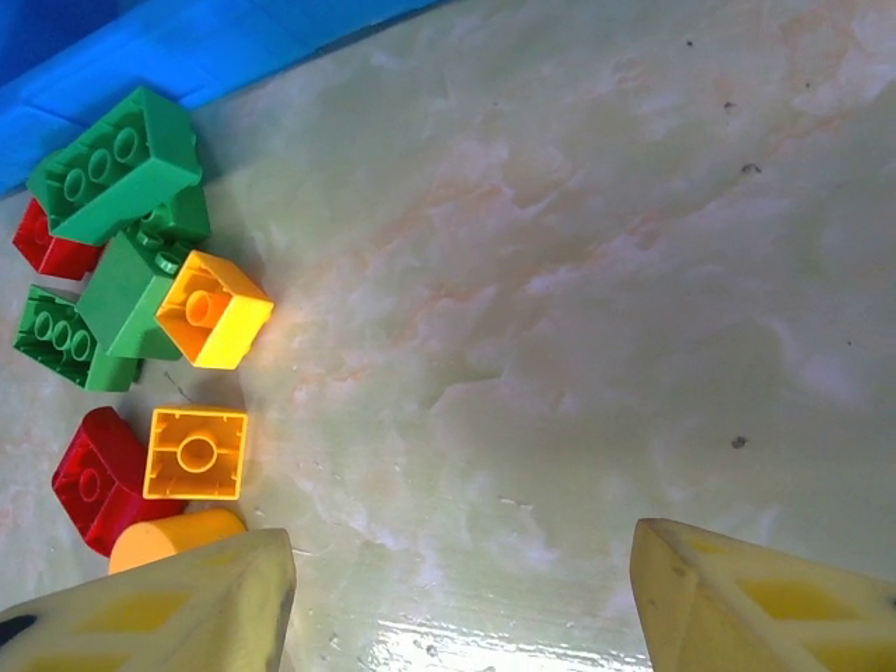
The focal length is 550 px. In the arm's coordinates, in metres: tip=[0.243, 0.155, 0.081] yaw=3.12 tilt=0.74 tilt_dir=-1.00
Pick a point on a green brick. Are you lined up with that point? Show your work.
Green brick: pixel (53, 336)
Spot straight below the gripper: (574, 497)
Gap right in the picture: about -0.222 m
Gap up in the picture: about 0.064 m
Picture right, in the arm's axes = (cos(yaw), sin(yaw)) = (cos(3.12), sin(3.12)) = (-1.000, 0.022)
Picture up, in the arm's axes = (-sin(yaw), cos(yaw)) = (-0.022, -1.000)
Move = gap right * picture right + gap up * picture up = -0.222 * (-1.000, 0.022) + 0.064 * (-0.022, -1.000) = (0.221, -0.069) m
Goal = tip + move = (0.243, 0.155) + (0.221, -0.069) = (0.464, 0.086) m
Length of the move = sqrt(0.221^2 + (-0.069)^2) = 0.232 m
Lined up (within 0.02 m)? 0.232 >= 0.02, so no
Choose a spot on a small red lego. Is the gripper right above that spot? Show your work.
Small red lego: pixel (98, 479)
Spot straight below the gripper: (574, 497)
Gap right in the picture: about -0.185 m
Gap up in the picture: about 0.003 m
Picture right, in the arm's axes = (cos(yaw), sin(yaw)) = (cos(3.12), sin(3.12)) = (-1.000, 0.022)
Picture up, in the arm's axes = (-sin(yaw), cos(yaw)) = (-0.022, -1.000)
Move = gap right * picture right + gap up * picture up = -0.185 * (-1.000, 0.022) + 0.003 * (-0.022, -1.000) = (0.185, -0.007) m
Goal = tip + move = (0.243, 0.155) + (0.185, -0.007) = (0.428, 0.148) m
Length of the move = sqrt(0.185^2 + (-0.007)^2) = 0.185 m
Lined up (within 0.02 m)? 0.185 >= 0.02, so no
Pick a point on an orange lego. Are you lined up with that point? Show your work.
Orange lego: pixel (213, 314)
Spot straight below the gripper: (574, 497)
Gap right in the picture: about -0.123 m
Gap up in the picture: about 0.063 m
Picture right, in the arm's axes = (cos(yaw), sin(yaw)) = (cos(3.12), sin(3.12)) = (-1.000, 0.022)
Picture up, in the arm's axes = (-sin(yaw), cos(yaw)) = (-0.022, -1.000)
Move = gap right * picture right + gap up * picture up = -0.123 * (-1.000, 0.022) + 0.063 * (-0.022, -1.000) = (0.122, -0.066) m
Goal = tip + move = (0.243, 0.155) + (0.122, -0.066) = (0.365, 0.089) m
Length of the move = sqrt(0.122^2 + (-0.066)^2) = 0.139 m
Lined up (within 0.02 m)? 0.139 >= 0.02, so no
